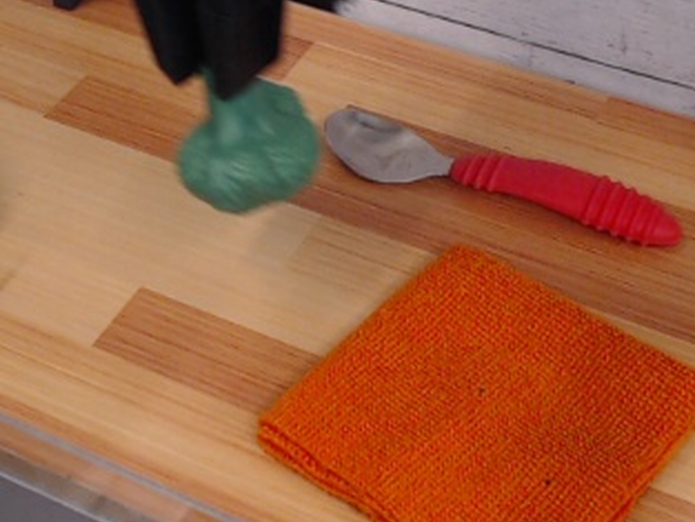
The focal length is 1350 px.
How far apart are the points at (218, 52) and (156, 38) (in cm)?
2.5
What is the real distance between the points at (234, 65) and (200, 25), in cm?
3.1
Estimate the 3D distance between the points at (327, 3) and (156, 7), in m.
0.059
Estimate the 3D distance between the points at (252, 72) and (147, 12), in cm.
3.7
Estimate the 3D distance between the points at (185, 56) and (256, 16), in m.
0.029
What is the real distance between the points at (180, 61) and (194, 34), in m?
0.010
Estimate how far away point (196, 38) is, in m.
0.434
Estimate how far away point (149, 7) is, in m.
0.414
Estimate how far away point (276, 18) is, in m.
0.420
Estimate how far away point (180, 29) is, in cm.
42.6
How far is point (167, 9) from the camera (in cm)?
41.6
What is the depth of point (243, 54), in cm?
40.7
